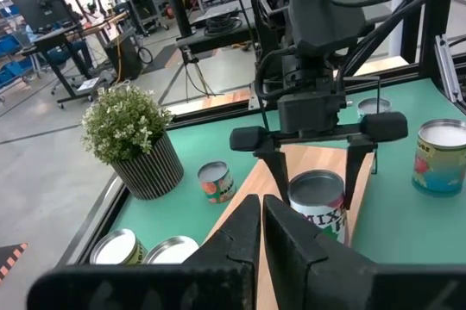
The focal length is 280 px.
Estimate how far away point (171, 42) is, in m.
5.274
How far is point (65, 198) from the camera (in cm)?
243.0
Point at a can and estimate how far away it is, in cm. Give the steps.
Position in the image: (446, 137)
Opposite edges: (439, 194), (449, 119)
Size in pixels = √((449 - 439)² + (194 - 119)²) = 76 px
Real size ≈ 11.1 cm
Distance from the camera = focal length · real size / size in pixels = 280 · 11.1 / 76 = 40.9 cm
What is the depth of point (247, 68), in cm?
344.2
